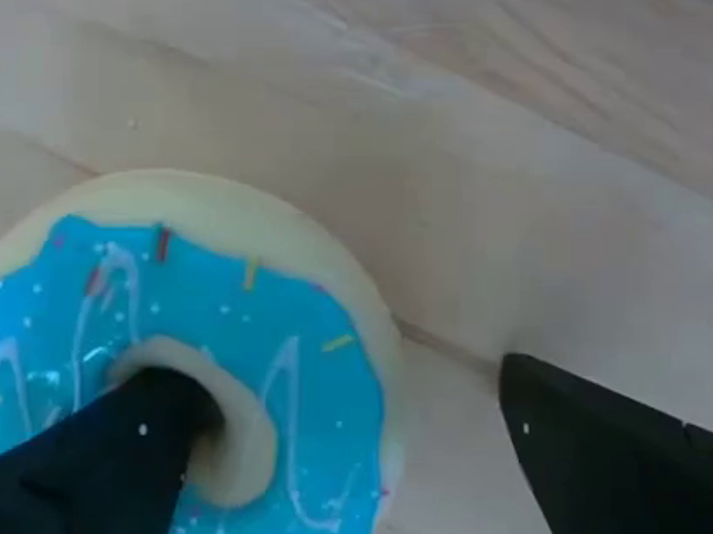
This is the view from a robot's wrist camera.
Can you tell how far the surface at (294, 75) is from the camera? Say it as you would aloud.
ten centimetres
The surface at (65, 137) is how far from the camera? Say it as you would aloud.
ten centimetres
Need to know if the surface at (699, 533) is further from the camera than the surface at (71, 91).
nope
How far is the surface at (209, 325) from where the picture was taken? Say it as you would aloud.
eight centimetres
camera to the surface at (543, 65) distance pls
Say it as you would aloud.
ten centimetres
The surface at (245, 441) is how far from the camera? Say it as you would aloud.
nine centimetres
